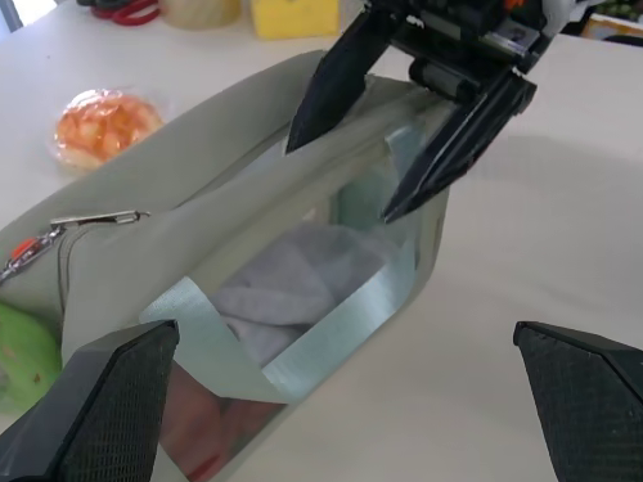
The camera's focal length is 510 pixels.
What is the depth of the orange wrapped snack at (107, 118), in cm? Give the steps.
Real size ~ 8.7 cm
Opposite edges: (57, 150), (141, 98)
Size in pixels = sqrt((141 - 57)**2 + (150 - 98)**2) = 99 px
Depth = focal length * real size / size in pixels = 510 * 8.7 / 99 = 44.8 cm
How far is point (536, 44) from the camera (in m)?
0.198
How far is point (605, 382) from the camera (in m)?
0.073
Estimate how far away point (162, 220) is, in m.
0.187
